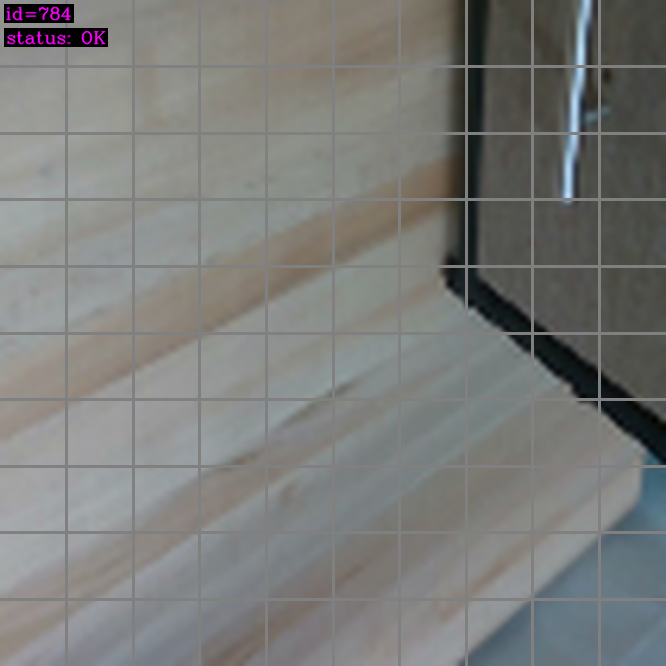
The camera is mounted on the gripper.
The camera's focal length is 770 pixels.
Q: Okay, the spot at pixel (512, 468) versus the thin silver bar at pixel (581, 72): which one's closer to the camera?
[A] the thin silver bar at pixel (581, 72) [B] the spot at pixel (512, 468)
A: A
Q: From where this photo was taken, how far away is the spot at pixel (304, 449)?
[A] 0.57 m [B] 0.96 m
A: A
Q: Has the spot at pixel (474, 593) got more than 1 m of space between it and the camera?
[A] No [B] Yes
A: A
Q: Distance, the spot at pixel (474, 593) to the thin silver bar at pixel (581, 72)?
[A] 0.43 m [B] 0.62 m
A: A
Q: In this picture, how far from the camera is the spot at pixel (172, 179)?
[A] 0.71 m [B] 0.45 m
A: B
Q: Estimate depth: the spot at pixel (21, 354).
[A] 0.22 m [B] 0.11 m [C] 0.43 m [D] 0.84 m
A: C
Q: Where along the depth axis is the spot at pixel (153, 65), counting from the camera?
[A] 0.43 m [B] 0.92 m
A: A
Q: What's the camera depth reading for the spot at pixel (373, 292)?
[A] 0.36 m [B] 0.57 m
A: B
